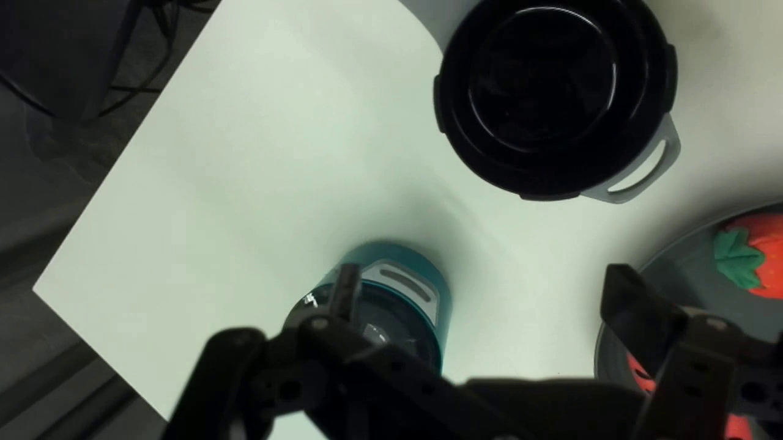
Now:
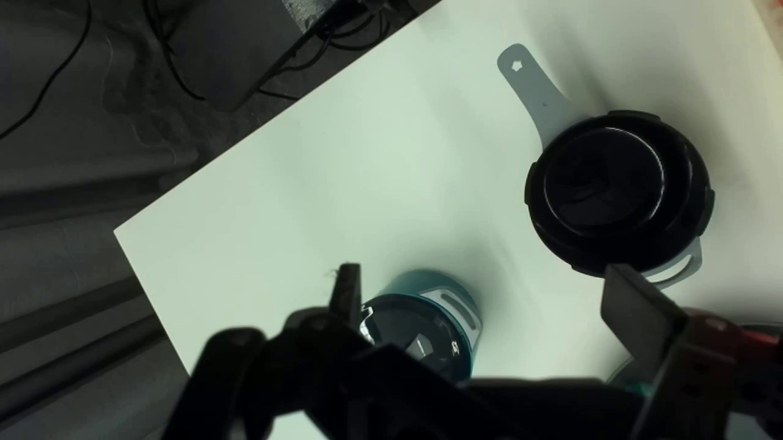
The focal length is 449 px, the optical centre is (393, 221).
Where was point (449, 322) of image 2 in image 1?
[400, 300]
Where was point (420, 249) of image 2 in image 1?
[358, 219]
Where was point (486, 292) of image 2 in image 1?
[445, 250]
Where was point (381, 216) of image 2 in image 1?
[303, 194]
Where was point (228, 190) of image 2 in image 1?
[131, 212]
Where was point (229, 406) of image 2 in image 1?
on the gripper
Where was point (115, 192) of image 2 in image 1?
hidden
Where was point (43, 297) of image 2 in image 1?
[20, 369]
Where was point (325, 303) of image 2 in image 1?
[277, 307]
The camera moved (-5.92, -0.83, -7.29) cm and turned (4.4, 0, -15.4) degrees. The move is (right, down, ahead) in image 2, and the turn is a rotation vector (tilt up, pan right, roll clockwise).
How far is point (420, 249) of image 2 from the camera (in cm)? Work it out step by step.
Match in image 1: (358, 219)
Lens distortion: small
With the camera's turn undone = (358, 219) rotated by (-4.4, 0, 15.4) degrees = (355, 244)
Disparity in x = 355 − 420 = -65 px
Pixels from centre = 355 − 393 = -38 px
Depth = (focal length × move right − pixels from centre × move ahead) ÷ disparity = (449 × (-5.92) − (-38) × (-7.29)) ÷ (-65) = (-2658.08 − 277.02) ÷ (-65) = -2935.1 ÷ (-65) = 45.2 cm
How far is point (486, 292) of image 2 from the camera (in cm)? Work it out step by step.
Match in image 1: (445, 250)
Lens distortion: small
With the camera's turn undone = (445, 250) rotated by (-4.4, 0, 15.4) degrees = (431, 297)
Disparity in x = 431 − 486 = -55 px
Pixels from centre = 431 − 393 = 38 px
Depth = (focal length × move right − pixels from centre × move ahead) ÷ disparity = (449 × (-5.92) − 38 × (-7.29)) ÷ (-55) = (-2658.08 − (-277.02)) ÷ (-55) = -2381.06 ÷ (-55) = 43.3 cm
